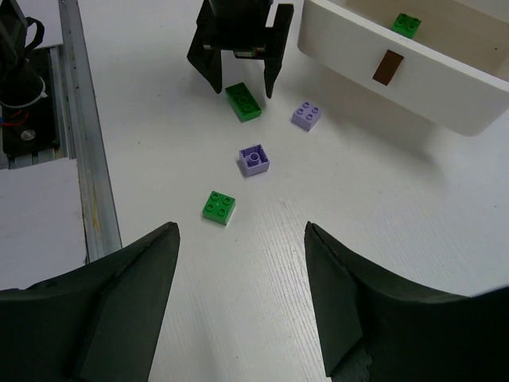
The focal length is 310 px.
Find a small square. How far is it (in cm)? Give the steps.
Location: (406, 25)
Endpoints: (395, 20), (416, 30)
Span in pixels = sqrt((416 - 395)^2 + (30 - 20)^2) = 23 px
True span: about 3.1 cm
Distance from the camera = focal length * true span / span in pixels = 310 * 3.1 / 23 = 41.8 cm
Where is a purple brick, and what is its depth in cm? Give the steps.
Location: (306, 115)
Endpoints: (300, 126), (313, 104)
Span in pixels = sqrt((313 - 300)^2 + (126 - 104)^2) = 26 px
True span: about 3.7 cm
Distance from the camera = focal length * true span / span in pixels = 310 * 3.7 / 26 = 44.1 cm
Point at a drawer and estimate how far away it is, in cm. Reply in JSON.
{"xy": [451, 75], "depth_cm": 33.2}
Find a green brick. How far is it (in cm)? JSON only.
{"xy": [241, 99], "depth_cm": 47.5}
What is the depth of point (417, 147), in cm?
46.0
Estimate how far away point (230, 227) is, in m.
0.40
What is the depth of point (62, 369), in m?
0.07
